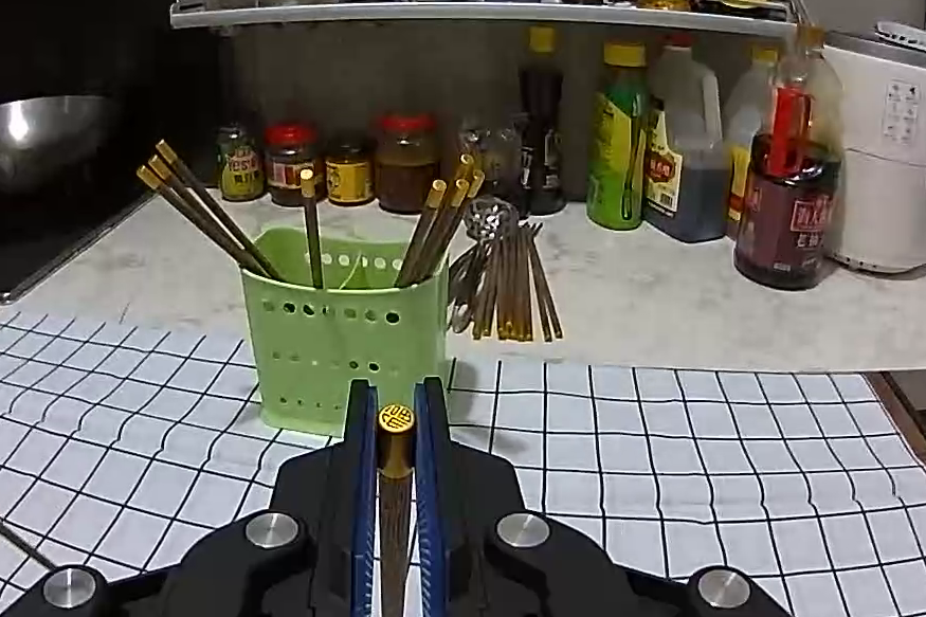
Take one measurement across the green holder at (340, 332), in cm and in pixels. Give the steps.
True span ≈ 14.0 cm
Edges: (249, 330), (446, 333)
Span in the image = √((446 − 249)² + (333 − 330)²) = 197 px
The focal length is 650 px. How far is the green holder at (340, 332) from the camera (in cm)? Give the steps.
Depth = focal length × true span ÷ span in the image = 650 × 14.0 ÷ 197 = 46.2 cm
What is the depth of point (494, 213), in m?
0.822
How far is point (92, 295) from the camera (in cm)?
69.8
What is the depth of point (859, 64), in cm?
59.6
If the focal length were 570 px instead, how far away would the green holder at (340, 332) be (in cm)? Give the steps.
Depth = focal length × true span ÷ span in the image = 570 × 14.0 ÷ 197 = 40.5 cm
